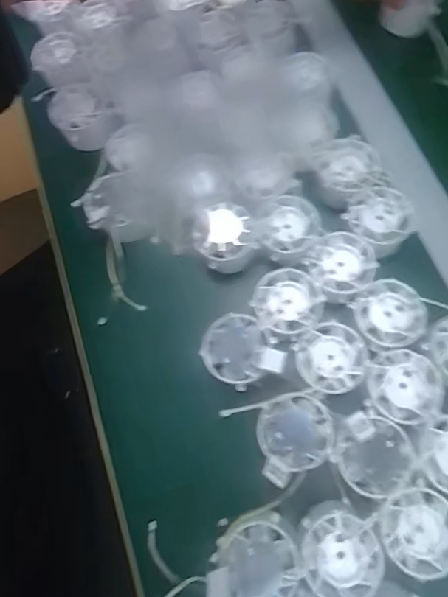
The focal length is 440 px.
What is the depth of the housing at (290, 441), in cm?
29.6
